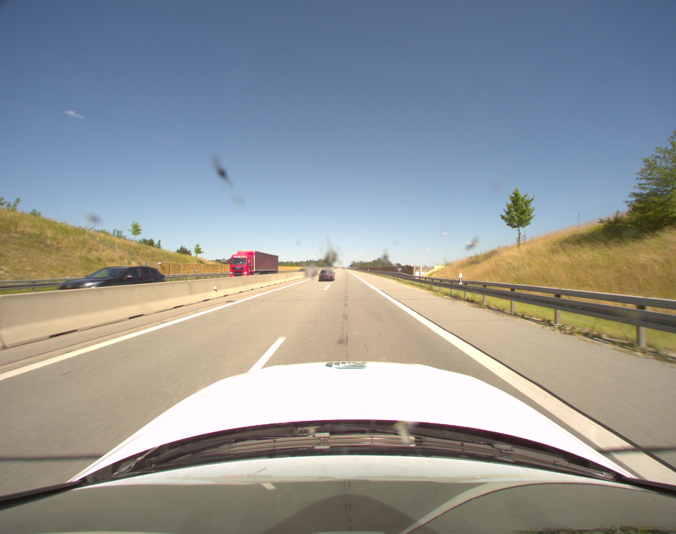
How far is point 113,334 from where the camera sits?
5927 millimetres

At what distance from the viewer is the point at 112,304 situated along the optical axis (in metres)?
7.26

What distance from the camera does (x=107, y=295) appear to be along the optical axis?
7124mm

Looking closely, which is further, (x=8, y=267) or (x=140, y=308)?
(x=8, y=267)

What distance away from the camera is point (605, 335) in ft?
18.6

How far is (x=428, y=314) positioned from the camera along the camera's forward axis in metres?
7.99

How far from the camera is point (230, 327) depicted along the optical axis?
655 cm

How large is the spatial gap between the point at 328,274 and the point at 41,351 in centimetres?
2262

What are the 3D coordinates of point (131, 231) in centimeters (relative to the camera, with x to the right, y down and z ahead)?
(-3186, -505, 3815)

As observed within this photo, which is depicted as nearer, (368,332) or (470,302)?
(368,332)

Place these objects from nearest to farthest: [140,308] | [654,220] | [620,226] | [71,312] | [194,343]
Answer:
[194,343] < [71,312] < [140,308] < [654,220] < [620,226]

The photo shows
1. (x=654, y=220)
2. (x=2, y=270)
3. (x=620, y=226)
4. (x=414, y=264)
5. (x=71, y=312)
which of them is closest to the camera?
(x=71, y=312)

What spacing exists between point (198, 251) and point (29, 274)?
28648 mm

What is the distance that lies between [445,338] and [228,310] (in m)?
7.58

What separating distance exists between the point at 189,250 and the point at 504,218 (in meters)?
71.4

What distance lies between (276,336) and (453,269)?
2493 centimetres

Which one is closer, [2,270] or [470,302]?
[470,302]

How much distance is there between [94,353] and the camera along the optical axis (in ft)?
15.1

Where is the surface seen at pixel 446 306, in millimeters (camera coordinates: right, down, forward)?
(3897, 1522, 9460)

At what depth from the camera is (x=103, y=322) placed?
683 centimetres

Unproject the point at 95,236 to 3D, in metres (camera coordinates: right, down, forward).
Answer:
(-32.99, -3.78, 33.73)

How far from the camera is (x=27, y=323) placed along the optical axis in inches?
209

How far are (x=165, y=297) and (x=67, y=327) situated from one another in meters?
3.44
